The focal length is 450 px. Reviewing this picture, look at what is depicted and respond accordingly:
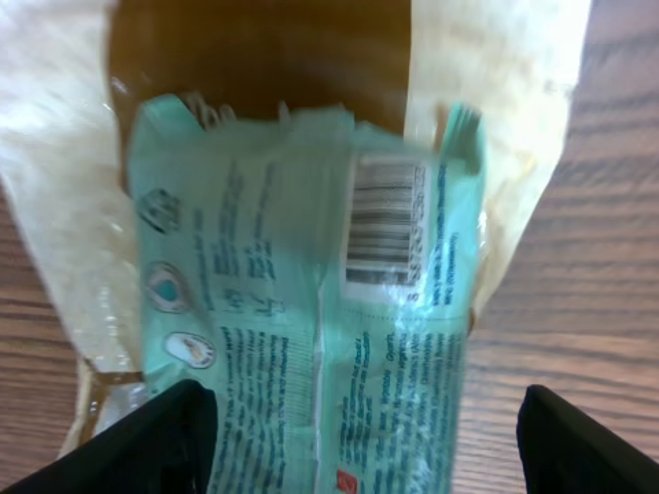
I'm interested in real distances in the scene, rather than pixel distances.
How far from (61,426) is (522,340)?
0.169 m

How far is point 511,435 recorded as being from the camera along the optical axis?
15.2 centimetres

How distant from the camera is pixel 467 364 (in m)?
0.144

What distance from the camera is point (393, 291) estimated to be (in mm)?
93

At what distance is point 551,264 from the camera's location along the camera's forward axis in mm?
128

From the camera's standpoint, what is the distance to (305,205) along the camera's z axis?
9.4cm

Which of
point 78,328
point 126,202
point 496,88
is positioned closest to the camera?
point 496,88

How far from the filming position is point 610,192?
11.9 cm

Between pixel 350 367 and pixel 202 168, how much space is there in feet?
0.180

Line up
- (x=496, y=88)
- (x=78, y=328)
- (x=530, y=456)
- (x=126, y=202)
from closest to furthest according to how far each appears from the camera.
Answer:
(x=530, y=456), (x=496, y=88), (x=126, y=202), (x=78, y=328)

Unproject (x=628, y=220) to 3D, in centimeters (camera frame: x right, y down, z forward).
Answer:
(8.5, -0.8, 12.1)

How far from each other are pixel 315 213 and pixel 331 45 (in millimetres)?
49

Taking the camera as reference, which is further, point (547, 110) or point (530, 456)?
point (547, 110)

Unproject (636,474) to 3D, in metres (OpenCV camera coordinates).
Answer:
(0.041, 0.031, 0.057)

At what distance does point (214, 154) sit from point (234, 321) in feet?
0.125

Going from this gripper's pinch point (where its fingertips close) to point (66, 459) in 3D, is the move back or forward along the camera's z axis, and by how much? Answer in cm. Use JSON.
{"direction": "back", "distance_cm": 3.0}

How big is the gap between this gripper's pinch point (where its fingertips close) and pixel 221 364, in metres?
0.035

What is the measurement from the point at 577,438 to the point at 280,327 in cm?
6.2

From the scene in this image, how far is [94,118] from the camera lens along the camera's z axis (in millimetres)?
129

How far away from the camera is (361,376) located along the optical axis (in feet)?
0.325

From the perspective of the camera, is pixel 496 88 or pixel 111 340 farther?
pixel 111 340

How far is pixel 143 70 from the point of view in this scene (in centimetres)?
12.2

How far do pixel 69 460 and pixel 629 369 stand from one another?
15.3 centimetres

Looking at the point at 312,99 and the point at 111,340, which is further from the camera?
the point at 111,340

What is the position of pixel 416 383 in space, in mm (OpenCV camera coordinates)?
(20, 31, 99)

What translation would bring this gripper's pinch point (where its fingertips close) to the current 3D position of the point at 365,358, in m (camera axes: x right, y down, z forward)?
(0.002, -0.009, 0.003)

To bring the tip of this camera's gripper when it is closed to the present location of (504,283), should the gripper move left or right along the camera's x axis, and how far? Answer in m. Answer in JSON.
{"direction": "right", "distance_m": 0.047}
